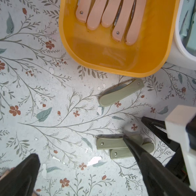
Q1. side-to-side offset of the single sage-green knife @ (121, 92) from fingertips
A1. right 5.8 centimeters

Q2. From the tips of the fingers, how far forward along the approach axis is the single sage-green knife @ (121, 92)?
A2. 13.8 centimeters

